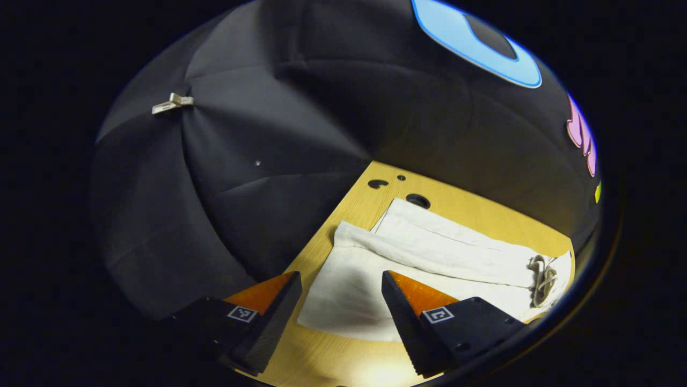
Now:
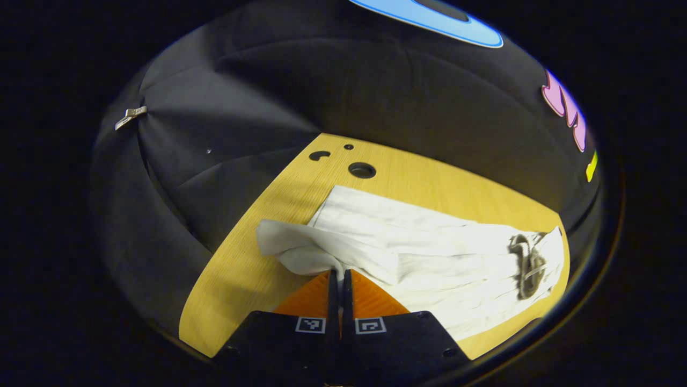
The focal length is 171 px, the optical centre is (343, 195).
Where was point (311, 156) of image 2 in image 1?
[370, 183]
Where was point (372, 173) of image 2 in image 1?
[427, 205]
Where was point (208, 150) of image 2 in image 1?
[257, 162]
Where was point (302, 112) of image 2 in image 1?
[361, 138]
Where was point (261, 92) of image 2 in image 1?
[322, 111]
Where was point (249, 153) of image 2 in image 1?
[300, 172]
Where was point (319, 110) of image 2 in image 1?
[379, 139]
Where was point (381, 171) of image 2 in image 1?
[434, 203]
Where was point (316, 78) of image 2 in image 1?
[383, 107]
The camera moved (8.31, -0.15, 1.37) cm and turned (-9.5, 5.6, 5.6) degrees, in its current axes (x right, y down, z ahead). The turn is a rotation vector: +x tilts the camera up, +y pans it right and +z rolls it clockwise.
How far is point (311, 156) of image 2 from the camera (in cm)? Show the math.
Same point in image 1: (370, 183)
Lens distortion: too large to triangulate
Depth ~ 34.4 cm
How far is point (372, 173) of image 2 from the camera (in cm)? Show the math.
Same point in image 1: (427, 205)
Lens distortion: too large to triangulate
Depth ~ 31.5 cm
